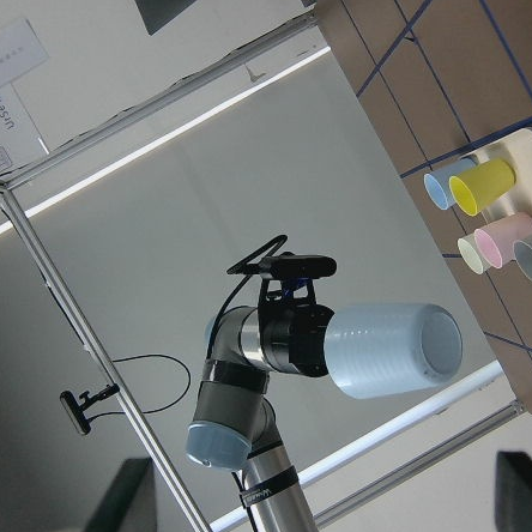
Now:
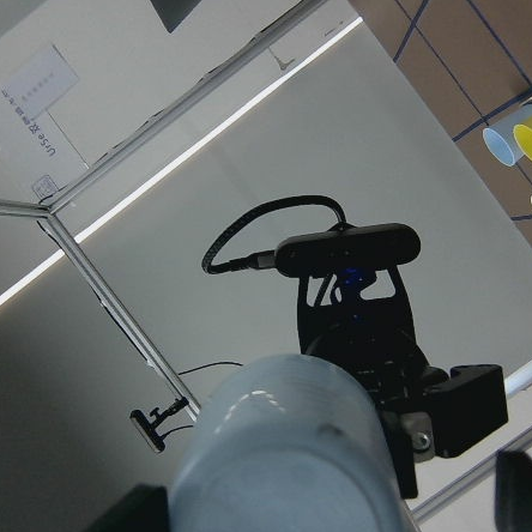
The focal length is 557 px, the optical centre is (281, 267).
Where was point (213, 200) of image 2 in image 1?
[168, 197]
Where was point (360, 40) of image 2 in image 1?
[328, 66]
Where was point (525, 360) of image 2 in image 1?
[443, 386]
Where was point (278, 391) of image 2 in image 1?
moved
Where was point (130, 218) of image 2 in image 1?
[81, 202]
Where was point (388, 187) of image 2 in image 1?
[338, 208]
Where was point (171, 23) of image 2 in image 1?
[153, 26]
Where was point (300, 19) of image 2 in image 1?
[275, 43]
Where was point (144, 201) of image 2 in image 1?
[98, 188]
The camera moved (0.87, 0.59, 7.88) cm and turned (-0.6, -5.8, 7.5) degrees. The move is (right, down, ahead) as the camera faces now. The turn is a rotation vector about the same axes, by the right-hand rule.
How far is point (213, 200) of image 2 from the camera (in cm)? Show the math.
Match in image 1: (168, 197)
Lens distortion: small
Without the rotation = (168, 197) rotated by (0.6, 5.8, -7.5) degrees = (217, 204)
Parallax in x = 217 - 213 = 4 px, too small to triangulate
Depth ≈ 250.6 cm
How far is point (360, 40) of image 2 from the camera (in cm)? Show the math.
Match in image 1: (328, 66)
Lens distortion: small
Without the rotation = (328, 66) rotated by (0.6, 5.8, -7.5) degrees = (358, 49)
Parallax in y = 49 - 40 = 9 px, too small to triangulate
Depth ≈ 243.4 cm
